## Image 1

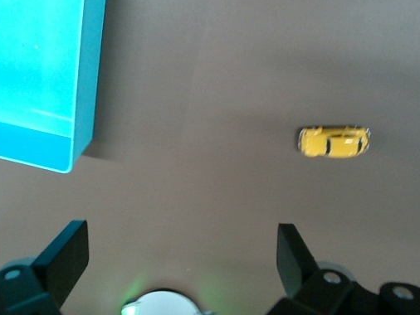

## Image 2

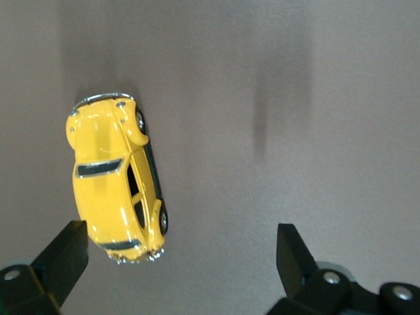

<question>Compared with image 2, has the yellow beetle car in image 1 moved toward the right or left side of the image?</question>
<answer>Right.</answer>
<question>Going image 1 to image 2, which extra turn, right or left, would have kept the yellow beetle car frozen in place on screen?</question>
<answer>Left.</answer>
